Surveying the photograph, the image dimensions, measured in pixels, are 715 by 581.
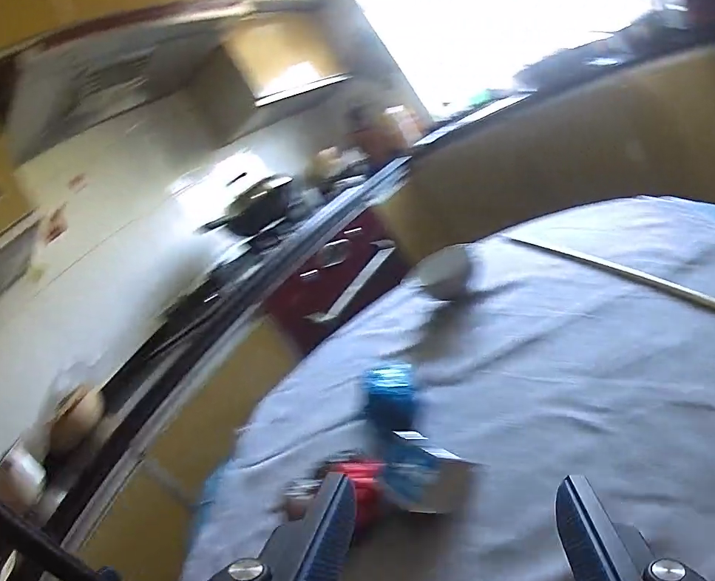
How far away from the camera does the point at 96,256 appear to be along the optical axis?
1.28 m

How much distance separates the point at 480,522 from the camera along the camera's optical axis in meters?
0.31

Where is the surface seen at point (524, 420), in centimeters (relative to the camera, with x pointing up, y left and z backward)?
(-11.7, -14.9, -37.7)

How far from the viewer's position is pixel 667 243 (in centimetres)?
46.9

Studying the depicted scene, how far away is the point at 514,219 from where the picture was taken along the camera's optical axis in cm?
161.2

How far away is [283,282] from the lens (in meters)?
1.07

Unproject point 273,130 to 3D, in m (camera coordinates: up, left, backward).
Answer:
(0.773, 0.428, -2.083)

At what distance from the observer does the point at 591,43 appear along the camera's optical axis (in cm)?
134.7

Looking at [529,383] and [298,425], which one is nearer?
[529,383]

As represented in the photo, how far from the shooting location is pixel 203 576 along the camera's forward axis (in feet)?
1.53

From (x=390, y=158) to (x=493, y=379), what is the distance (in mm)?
1883

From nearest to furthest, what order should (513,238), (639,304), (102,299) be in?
(639,304)
(513,238)
(102,299)

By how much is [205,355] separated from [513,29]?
1.93m

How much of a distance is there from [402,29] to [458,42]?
28.9 cm

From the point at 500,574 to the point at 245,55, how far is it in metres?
1.82

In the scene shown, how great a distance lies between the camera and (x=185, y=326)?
112.3cm

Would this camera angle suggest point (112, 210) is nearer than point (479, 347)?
No

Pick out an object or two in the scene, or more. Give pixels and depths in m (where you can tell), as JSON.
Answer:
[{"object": "carton", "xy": [435, 480], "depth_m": 0.333}, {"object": "red can", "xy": [363, 492]}, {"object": "blue wrapper", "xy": [391, 398], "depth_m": 0.458}]
